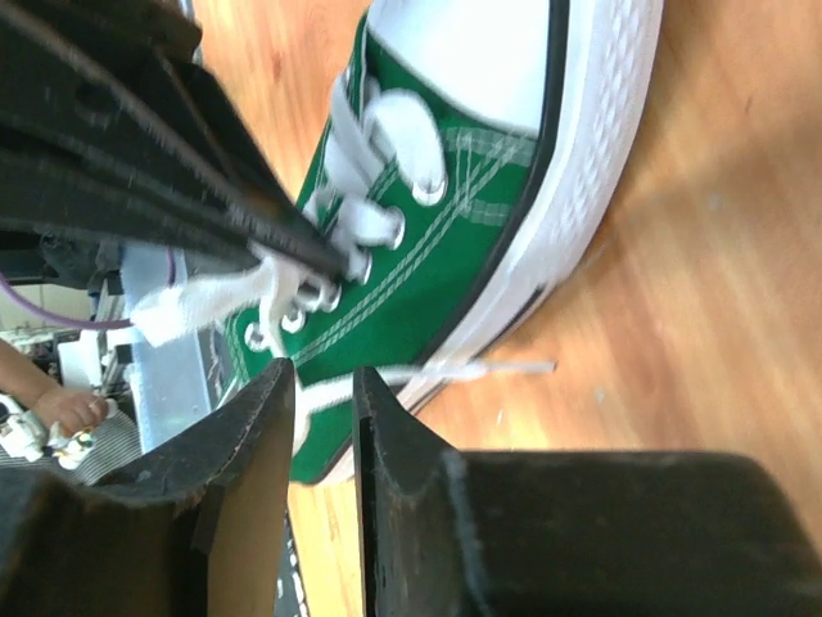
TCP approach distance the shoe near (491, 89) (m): 0.036
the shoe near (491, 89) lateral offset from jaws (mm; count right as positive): 39
